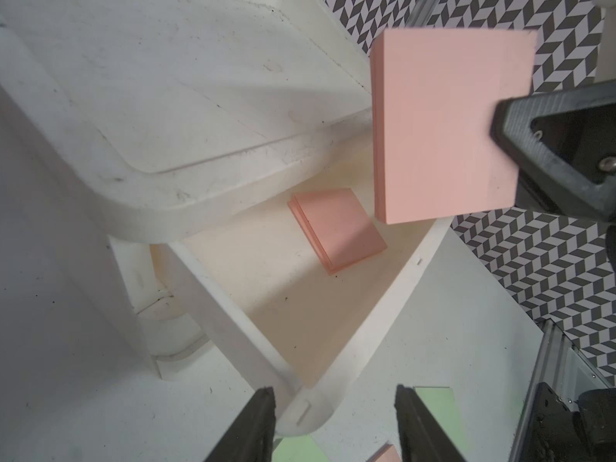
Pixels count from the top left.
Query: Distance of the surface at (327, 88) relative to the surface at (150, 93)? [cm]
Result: 14.8 centimeters
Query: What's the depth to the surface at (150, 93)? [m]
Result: 0.147 meters
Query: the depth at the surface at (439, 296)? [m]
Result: 0.499 meters
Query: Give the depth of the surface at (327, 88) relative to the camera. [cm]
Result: 24.1 centimeters
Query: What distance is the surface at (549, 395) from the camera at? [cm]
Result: 43.9 centimeters
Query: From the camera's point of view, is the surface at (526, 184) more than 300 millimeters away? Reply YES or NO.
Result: NO
